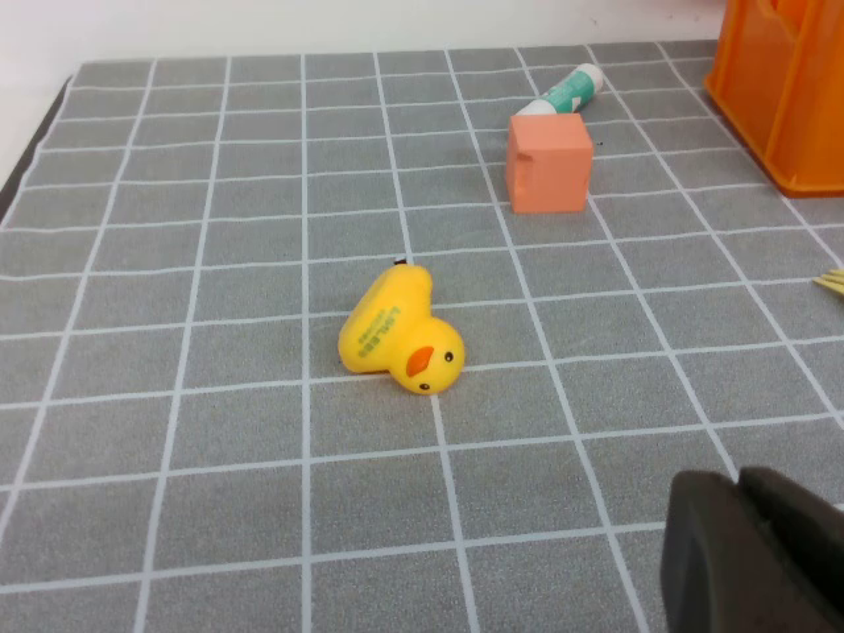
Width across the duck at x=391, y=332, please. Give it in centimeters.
4 centimetres
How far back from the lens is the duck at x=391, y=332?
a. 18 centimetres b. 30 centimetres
b. 30 centimetres
